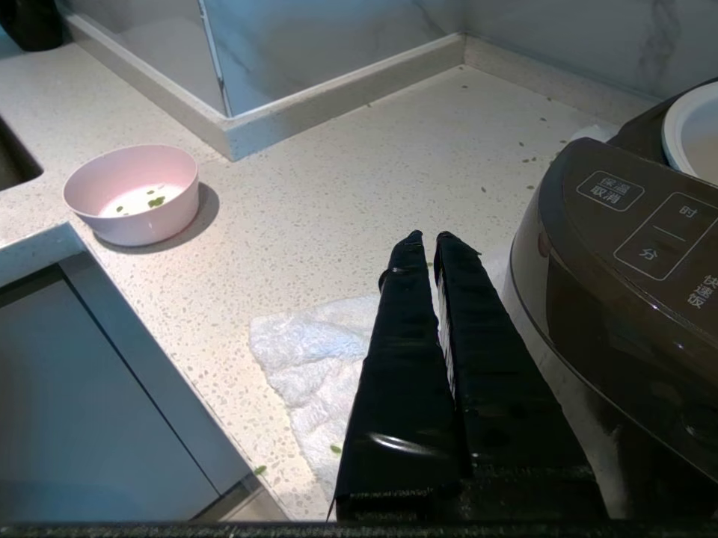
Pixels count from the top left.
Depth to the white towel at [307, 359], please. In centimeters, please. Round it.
Roughly 35 cm.
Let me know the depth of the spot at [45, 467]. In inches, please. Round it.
About 26 in.
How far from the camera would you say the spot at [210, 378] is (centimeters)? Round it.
Maybe 36 cm.
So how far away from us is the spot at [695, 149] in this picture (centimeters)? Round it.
Its depth is about 29 cm.
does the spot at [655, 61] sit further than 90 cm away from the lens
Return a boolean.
false
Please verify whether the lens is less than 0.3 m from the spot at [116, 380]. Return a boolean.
false
